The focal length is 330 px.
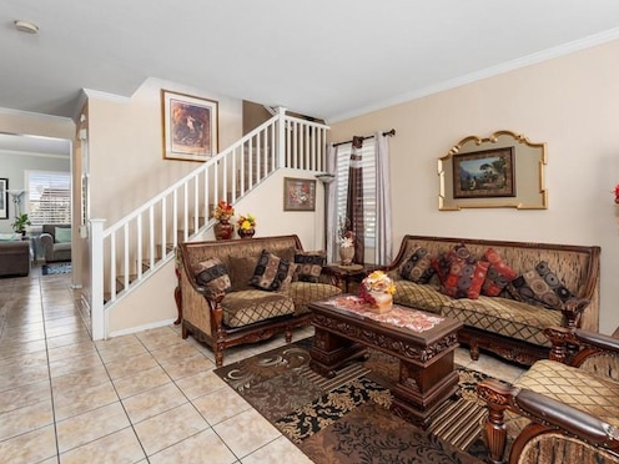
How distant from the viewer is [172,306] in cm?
395

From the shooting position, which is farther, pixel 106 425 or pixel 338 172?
pixel 338 172

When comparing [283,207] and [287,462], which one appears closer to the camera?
[287,462]

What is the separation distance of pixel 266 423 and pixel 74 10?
330 centimetres

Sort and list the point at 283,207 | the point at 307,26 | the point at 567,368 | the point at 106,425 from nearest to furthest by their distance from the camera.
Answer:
the point at 567,368
the point at 106,425
the point at 307,26
the point at 283,207

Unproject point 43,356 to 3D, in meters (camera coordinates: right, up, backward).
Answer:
(-2.41, -1.12, -3.07)

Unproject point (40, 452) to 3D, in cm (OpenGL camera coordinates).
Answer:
(-147, -120, -187)

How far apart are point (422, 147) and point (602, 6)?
2.02 metres

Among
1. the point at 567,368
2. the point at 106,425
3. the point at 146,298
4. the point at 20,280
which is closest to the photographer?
the point at 567,368

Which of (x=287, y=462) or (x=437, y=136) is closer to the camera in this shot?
(x=287, y=462)

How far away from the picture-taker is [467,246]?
3.62 meters

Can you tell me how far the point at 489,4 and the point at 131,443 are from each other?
3787mm

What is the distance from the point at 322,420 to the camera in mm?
2103

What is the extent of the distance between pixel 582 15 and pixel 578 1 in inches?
9.5

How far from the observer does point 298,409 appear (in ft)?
7.30

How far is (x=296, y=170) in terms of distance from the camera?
5.02 metres

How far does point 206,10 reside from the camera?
8.18ft

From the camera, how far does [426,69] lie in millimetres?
3509

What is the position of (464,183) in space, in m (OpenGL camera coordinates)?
(1.82, 0.57, -3.72)

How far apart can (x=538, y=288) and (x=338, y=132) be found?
3.64 metres

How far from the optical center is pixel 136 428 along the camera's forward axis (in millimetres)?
2048

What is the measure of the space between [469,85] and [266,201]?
9.75 ft

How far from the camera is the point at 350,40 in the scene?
2.92m
